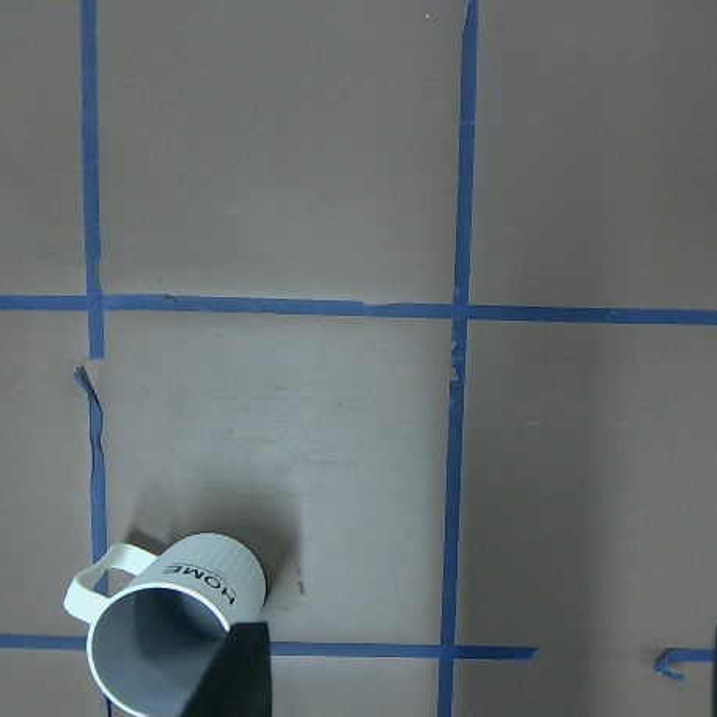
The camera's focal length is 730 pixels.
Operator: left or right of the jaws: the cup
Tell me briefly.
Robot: Left for the cup.
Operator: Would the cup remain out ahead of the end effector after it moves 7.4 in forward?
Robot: yep
